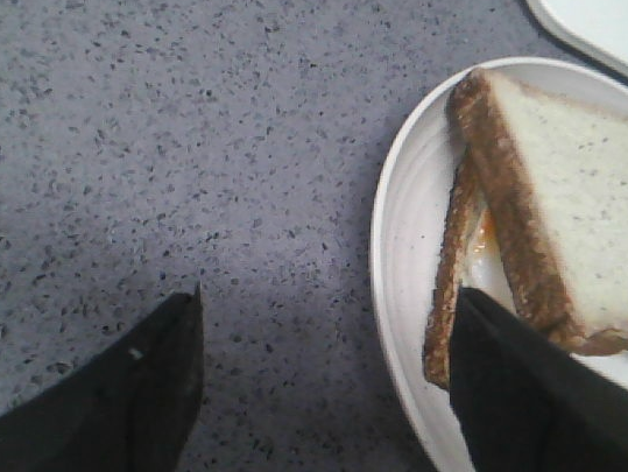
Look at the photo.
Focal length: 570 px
<question>Tell me by how much the surface at (325, 89) is farther from the camera than the surface at (246, 410). [centimetres] Answer in JSON.</question>
<answer>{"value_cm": 4.4}</answer>
<question>Which one's nearer, the surface at (341, 332) or the surface at (535, 34)? Answer in JSON.</question>
<answer>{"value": "surface at (341, 332)"}</answer>
<question>Give the depth of the surface at (25, 414) relative to the camera. [centimetres] Answer in JSON.</question>
<answer>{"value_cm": 7.3}</answer>
<question>How much distance lies between the surface at (246, 410) and the surface at (54, 177), point to point, in centimetres? Answer in JSON.</question>
<answer>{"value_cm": 9.3}</answer>
<question>How far are the surface at (25, 414) and the surface at (535, 34) from each other, in centimetres? Answer in JSON.</question>
<answer>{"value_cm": 28.3}</answer>
<question>please estimate depth for the surface at (54, 177)
[centimetres] Answer in JSON.</question>
<answer>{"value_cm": 17.8}</answer>
